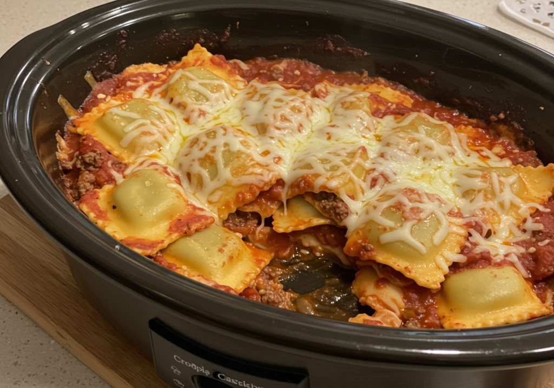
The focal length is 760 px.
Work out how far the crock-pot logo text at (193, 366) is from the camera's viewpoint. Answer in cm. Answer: 30.5 cm
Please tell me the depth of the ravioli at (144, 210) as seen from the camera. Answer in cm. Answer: 36.5 cm
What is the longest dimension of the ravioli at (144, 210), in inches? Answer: 2.6 in
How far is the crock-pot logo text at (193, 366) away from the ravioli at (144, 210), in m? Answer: 0.091 m
